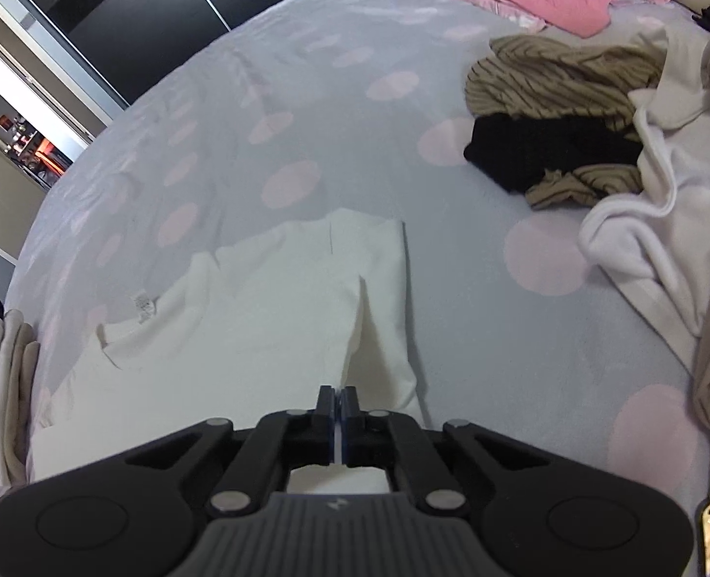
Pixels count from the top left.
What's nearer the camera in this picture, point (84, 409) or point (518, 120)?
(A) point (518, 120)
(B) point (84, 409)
A
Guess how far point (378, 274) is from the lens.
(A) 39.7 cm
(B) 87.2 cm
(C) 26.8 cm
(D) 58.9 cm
C
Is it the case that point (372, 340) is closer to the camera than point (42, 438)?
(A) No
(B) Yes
B
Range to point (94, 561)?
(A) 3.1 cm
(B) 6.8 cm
A
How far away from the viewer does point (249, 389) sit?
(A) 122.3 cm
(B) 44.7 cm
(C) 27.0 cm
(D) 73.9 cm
C
